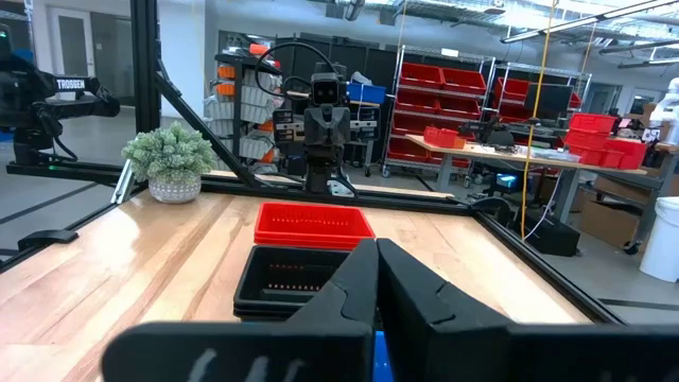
(1) Could you tell me the width of the plant?
(1) 0.13 metres
(2) 0.09 metres
Solution: 1
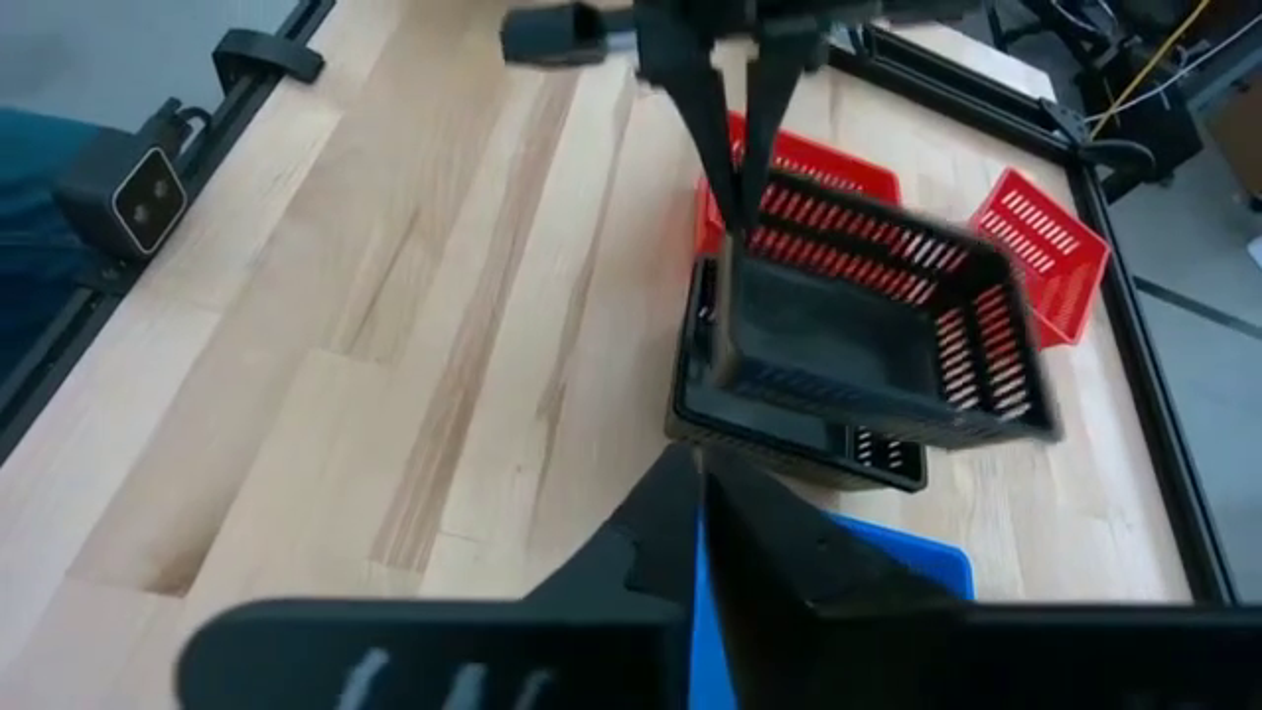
(2) Could you tell me the width of the black basket @ (878,336)?
(1) 1.05 metres
(2) 0.15 metres
(3) 0.29 metres
(4) 0.55 metres
Solution: 2
